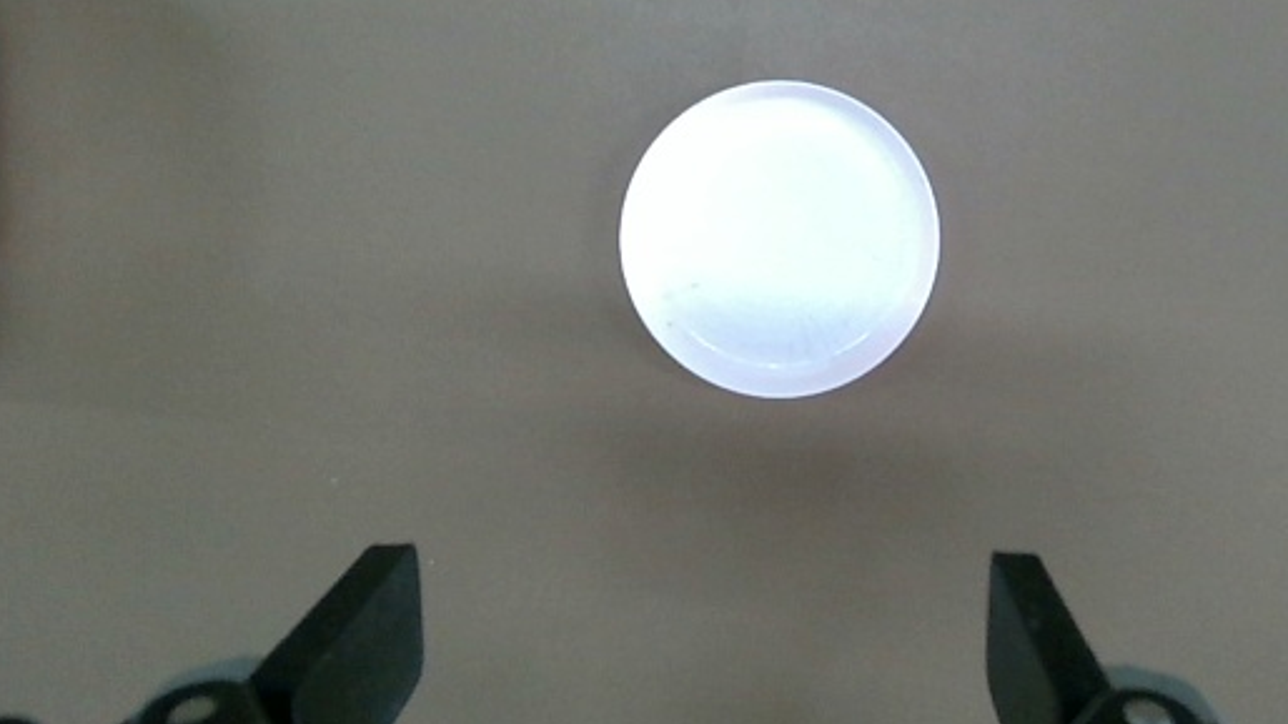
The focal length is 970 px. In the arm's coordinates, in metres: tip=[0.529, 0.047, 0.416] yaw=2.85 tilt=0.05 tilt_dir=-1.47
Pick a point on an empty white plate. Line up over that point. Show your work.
Empty white plate: pixel (778, 241)
Where the gripper would land: (766, 273)
Offset right in the picture ~ 0.007 m
Offset up in the picture ~ 0.019 m
Picture right, in the arm's axes = (cos(yaw), sin(yaw)) = (cos(2.85), sin(2.85)) = (-0.958, 0.287)
Picture up, in the arm's axes = (-sin(yaw), cos(yaw)) = (-0.287, -0.958)
Move = offset right * picture right + offset up * picture up = 0.007 * (-0.958, 0.287) + 0.019 * (-0.287, -0.958) = (-0.012, -0.016) m
Goal = tip + move = (0.529, 0.047) + (-0.012, -0.016) = (0.517, 0.031) m
Distance to move = sqrt((-0.012)**2 + (-0.016)**2) = 0.02000 m
Lined up to begin with (within 0.02 m)? 0.02000 >= 0.02, so no
